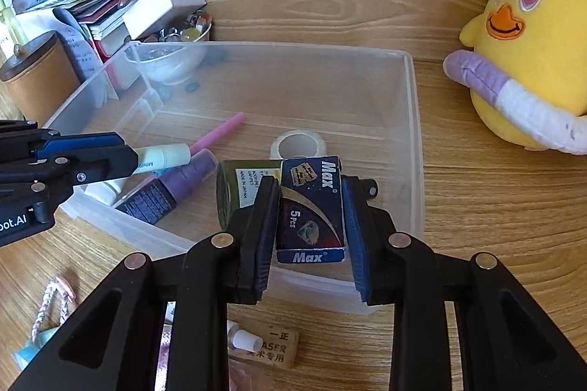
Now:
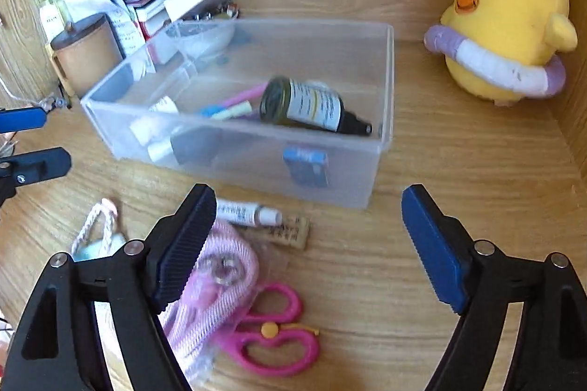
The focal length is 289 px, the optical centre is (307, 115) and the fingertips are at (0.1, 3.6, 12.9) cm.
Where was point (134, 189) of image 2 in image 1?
[90, 262]
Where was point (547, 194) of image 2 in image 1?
[579, 265]
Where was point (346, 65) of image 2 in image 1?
[345, 101]
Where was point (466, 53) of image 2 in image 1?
[510, 99]
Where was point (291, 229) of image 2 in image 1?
[276, 347]
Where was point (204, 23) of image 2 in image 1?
[167, 44]
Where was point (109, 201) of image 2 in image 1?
[63, 279]
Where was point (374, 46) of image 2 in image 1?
[384, 79]
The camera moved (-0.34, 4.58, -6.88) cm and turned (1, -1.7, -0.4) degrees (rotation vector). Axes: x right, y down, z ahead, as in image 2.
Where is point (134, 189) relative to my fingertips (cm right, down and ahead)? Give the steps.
Match in image 1: (90, 262)
Lens distortion: too large to triangulate
Depth by eye ≈ 22.3 cm
Right of the camera ≈ -15.7 cm
Down from the camera ≈ 6.8 cm
Offset = (right, down, depth) − fingertips = (-15.7, 6.8, 22.3) − (0.1, 3.6, 12.9) = (-15.8, 3.2, 9.4) cm
Is that point where the fingertips would close? no
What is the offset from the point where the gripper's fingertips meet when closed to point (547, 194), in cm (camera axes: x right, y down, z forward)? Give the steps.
Match in image 1: (579, 265)
Lens distortion: too large to triangulate
Depth by eye ≈ 17.6 cm
Right of the camera ≈ 20.6 cm
Down from the camera ≈ 6.8 cm
Offset = (right, down, depth) − fingertips = (20.6, 6.8, 17.6) − (0.1, 3.6, 12.9) = (20.5, 3.2, 4.7) cm
Is that point where the fingertips would close? no
